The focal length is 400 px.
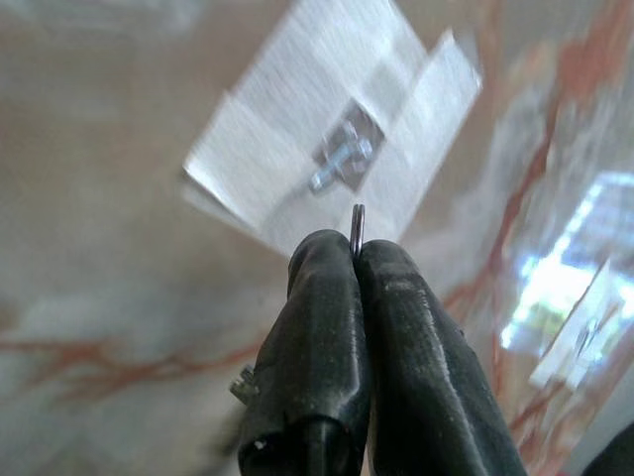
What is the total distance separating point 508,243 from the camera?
0.700 ft

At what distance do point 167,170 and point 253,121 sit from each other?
0.092ft

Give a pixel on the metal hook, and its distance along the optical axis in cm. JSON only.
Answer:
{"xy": [342, 160], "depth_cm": 13.7}

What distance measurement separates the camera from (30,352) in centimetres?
11.0

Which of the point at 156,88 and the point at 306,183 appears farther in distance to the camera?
the point at 306,183

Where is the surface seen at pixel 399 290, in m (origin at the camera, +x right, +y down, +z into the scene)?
(0.014, 0.009, 0.068)

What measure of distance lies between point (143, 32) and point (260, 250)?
70 millimetres

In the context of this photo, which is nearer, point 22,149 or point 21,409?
point 22,149

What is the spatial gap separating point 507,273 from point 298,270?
17.6cm

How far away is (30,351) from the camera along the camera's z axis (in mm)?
110

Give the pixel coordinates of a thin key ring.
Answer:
(358, 223)

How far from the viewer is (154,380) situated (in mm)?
132

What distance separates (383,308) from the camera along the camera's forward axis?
0.217 ft

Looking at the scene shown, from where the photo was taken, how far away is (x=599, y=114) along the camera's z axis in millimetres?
211

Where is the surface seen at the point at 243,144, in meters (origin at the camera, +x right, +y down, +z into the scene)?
(-0.021, -0.027, 0.118)

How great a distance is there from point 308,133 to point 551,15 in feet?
0.401

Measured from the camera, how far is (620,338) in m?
0.384

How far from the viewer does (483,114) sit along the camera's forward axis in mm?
168

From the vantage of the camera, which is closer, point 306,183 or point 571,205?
point 306,183
